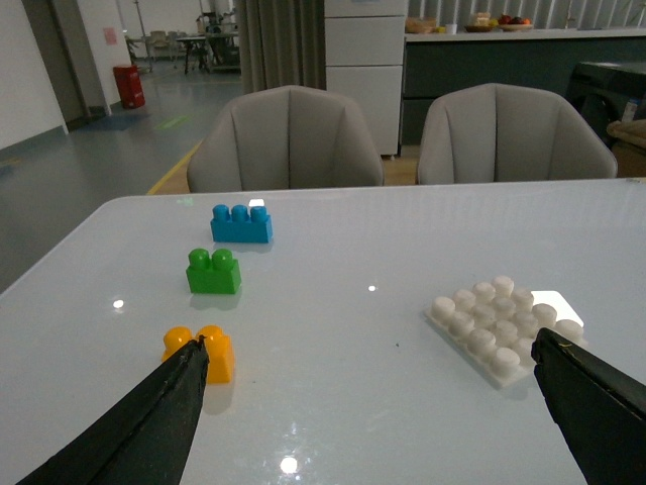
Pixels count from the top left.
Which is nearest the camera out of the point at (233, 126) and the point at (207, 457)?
the point at (207, 457)
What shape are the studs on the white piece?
Round, with domed tops
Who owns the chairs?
I can't tell from the photo who owns them.
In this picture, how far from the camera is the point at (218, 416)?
about 38 cm
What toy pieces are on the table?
Blue, green and orange bricks, and a white studded plate
